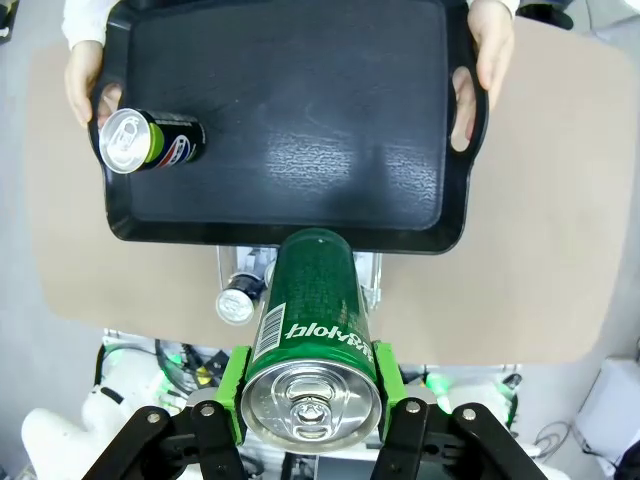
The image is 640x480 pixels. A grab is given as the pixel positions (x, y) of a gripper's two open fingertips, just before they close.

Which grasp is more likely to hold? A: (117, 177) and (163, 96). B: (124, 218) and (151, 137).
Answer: A

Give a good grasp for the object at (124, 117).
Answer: [[141, 98], [142, 182]]

